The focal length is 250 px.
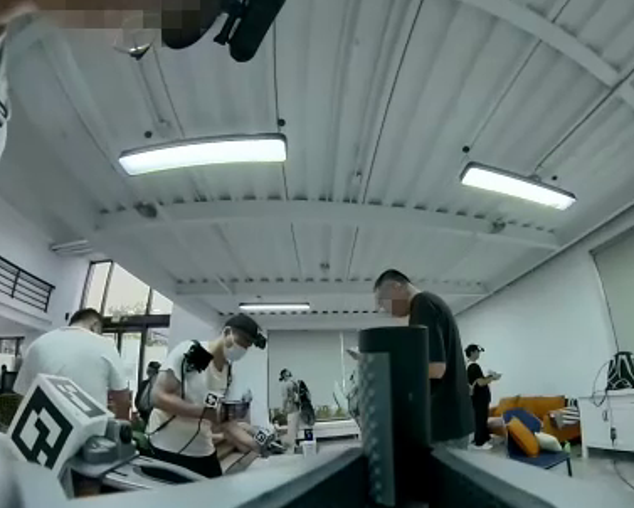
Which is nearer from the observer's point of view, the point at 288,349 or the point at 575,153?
the point at 575,153

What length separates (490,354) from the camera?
3.526 meters

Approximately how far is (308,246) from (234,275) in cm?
136.8

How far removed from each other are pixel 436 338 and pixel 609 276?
9.527 ft

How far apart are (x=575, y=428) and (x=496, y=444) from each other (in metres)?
1.265

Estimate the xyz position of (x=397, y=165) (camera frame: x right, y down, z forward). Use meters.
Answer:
(0.605, -0.733, 1.993)

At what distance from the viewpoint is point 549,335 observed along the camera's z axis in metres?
2.337

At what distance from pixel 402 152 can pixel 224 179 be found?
4.768 feet

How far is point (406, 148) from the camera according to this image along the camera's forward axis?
6.050 feet

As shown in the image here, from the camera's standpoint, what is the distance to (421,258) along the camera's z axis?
3241 mm

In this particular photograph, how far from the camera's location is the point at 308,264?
3.572m

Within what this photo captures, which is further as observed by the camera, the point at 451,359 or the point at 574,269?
the point at 574,269

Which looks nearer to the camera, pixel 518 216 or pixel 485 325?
pixel 518 216

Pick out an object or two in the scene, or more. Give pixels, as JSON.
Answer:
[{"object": "black stick", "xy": [396, 436]}]

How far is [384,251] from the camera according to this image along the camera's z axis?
3.177 metres

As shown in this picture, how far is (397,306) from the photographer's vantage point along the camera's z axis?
1.171 meters

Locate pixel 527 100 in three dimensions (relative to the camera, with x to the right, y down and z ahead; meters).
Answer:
(1.249, -1.139, 1.252)

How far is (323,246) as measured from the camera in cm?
315.0
